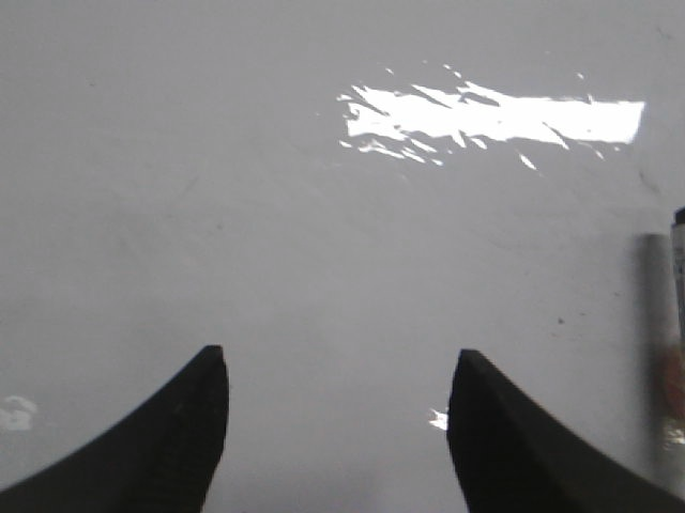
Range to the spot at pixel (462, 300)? 21.1 cm.
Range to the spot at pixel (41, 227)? 20.4 cm.
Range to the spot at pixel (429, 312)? 20.9 cm.
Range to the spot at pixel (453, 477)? 19.9 cm.
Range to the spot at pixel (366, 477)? 19.7 cm.
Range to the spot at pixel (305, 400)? 20.0 cm.
